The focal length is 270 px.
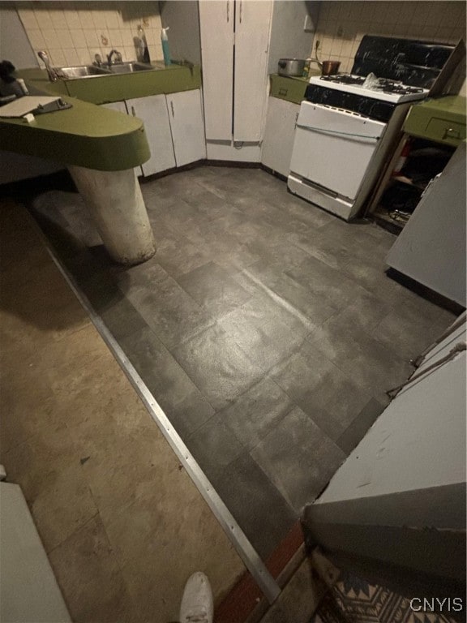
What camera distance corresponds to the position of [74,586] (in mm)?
852

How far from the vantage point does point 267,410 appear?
4.19 feet

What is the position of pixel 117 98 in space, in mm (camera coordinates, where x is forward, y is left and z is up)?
(2172, 941, 1721)

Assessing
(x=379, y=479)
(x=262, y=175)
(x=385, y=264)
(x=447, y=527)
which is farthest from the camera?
(x=262, y=175)

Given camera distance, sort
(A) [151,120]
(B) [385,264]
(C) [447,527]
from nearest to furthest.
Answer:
(C) [447,527] < (B) [385,264] < (A) [151,120]

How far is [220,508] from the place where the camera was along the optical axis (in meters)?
1.01

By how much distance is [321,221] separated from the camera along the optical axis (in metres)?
2.41

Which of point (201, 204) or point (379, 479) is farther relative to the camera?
point (201, 204)

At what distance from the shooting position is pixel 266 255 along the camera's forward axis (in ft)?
6.77

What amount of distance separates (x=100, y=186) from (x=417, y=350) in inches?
78.6

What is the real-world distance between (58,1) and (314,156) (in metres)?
2.24

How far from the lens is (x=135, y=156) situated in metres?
1.31

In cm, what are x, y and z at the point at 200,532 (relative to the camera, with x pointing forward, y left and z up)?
(96, 12, -79)

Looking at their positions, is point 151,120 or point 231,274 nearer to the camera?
point 231,274

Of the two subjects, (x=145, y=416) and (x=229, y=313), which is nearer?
(x=145, y=416)

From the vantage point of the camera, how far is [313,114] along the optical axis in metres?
2.14

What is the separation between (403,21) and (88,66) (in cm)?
254

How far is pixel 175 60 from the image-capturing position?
8.36ft

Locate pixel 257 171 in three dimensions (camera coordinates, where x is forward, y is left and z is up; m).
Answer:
(3.06, -0.27, 1.59)

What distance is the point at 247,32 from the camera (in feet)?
7.24

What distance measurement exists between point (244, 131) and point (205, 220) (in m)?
1.19

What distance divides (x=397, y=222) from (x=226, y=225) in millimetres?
1455

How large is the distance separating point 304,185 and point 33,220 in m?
2.36
